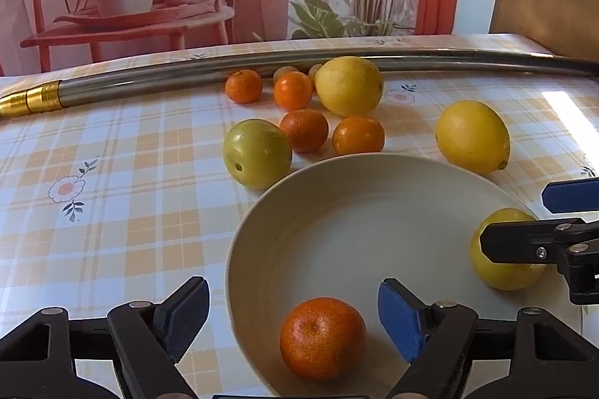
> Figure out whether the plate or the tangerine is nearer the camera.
the tangerine
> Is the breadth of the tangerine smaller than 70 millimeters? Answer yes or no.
yes
